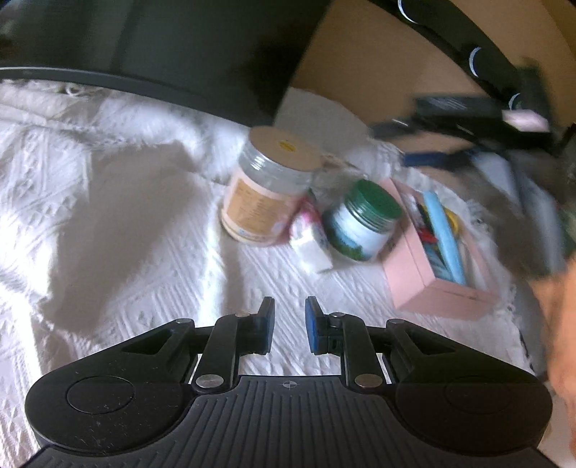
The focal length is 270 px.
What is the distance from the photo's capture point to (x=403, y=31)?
0.286 meters

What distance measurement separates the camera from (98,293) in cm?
16.6

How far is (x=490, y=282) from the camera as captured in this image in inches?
13.50

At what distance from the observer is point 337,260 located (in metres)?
0.309

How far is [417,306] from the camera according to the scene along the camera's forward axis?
294 millimetres

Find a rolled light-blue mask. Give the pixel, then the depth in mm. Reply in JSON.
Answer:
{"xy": [444, 238], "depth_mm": 326}

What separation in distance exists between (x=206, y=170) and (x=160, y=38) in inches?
6.60

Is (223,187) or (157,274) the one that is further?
(223,187)

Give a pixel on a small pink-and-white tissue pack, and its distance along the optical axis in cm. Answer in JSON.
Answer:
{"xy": [311, 241], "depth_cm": 24.6}

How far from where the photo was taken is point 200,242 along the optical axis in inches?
9.56

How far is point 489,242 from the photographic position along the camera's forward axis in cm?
44.9

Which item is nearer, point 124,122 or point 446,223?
point 124,122

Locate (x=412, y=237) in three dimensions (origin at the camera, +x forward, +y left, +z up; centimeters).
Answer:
(30.2, -14.8, 0.3)

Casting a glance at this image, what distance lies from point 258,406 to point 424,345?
56mm

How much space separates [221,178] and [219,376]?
0.902 ft

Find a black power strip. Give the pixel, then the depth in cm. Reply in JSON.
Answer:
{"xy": [475, 61], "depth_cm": 28.1}

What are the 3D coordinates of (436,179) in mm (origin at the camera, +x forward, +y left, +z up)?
(474, -293, 119)

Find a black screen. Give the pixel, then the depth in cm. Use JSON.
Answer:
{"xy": [180, 54], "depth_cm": 20.6}

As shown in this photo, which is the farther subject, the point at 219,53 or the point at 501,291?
the point at 501,291

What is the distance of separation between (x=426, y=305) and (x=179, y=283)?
0.904ft

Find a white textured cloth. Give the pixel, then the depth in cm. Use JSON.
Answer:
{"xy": [108, 233], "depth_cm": 19.4}

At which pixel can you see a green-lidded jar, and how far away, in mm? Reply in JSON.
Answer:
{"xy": [363, 223], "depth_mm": 276}

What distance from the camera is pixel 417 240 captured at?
29.3 cm
